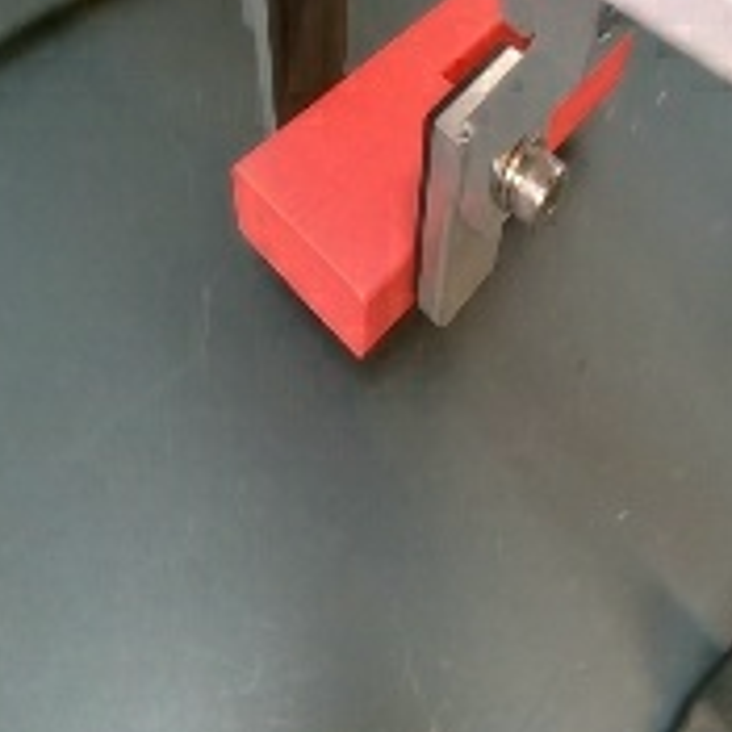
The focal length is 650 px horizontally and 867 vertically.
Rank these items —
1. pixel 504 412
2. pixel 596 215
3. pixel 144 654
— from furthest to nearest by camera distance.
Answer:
pixel 596 215
pixel 504 412
pixel 144 654

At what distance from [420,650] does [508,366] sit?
0.176 feet

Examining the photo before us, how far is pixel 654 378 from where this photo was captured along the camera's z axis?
0.155 meters

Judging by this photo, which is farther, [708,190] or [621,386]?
[708,190]

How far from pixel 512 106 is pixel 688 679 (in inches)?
3.50

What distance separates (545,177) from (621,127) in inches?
3.73

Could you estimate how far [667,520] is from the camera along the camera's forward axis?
141 millimetres

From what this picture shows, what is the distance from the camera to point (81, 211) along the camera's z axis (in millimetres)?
165

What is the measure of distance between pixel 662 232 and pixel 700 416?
41 mm

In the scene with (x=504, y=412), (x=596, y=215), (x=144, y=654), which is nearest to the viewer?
(x=144, y=654)

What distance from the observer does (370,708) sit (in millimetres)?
124

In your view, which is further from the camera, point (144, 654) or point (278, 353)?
point (278, 353)

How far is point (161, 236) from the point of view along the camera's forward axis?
6.42 inches

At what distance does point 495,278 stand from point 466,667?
2.80 inches

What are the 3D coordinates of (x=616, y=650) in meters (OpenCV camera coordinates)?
(0.049, 0.042, 0.130)

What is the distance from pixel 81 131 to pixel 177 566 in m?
0.099

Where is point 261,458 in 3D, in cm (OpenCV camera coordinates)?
(-2.3, 1.5, 14.2)

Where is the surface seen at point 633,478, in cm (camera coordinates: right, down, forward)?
(5.8, 1.8, 14.5)

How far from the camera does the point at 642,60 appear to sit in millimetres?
198

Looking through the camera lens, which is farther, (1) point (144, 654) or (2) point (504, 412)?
(2) point (504, 412)

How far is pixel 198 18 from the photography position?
196mm

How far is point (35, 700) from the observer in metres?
0.120

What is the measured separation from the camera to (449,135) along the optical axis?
0.103 metres
